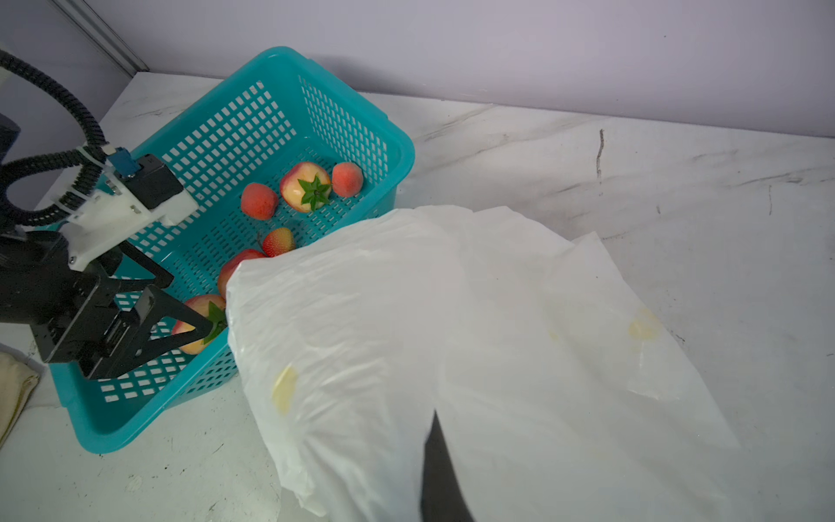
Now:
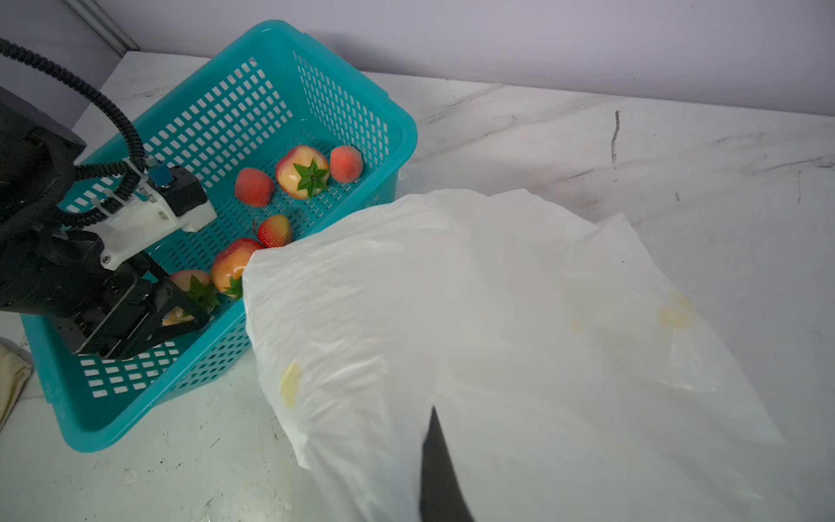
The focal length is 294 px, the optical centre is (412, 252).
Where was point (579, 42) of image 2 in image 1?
[565, 67]
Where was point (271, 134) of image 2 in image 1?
[276, 151]
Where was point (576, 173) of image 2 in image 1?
[564, 187]
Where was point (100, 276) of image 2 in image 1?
moved
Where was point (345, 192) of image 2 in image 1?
[345, 206]
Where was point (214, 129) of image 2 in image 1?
[222, 147]
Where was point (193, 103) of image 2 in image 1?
[203, 123]
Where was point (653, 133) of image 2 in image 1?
[635, 151]
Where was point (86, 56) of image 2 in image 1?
[98, 76]
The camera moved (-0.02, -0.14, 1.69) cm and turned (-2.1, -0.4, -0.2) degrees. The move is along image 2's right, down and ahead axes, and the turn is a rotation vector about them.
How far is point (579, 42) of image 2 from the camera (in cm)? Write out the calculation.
In image 1: (565, 67)
Lens distortion: small, but non-square pixels can throw off triangulation
Estimated depth ≈ 34.0 cm
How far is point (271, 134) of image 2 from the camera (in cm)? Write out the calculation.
In image 1: (276, 151)
Lens distortion: small
Corrected for the turn = (276, 151) rotated by (2.1, 0.4, 0.2) degrees = (277, 139)
Parallax in x = 277 − 271 = 6 px, too small to triangulate
Estimated depth ≈ 40.2 cm
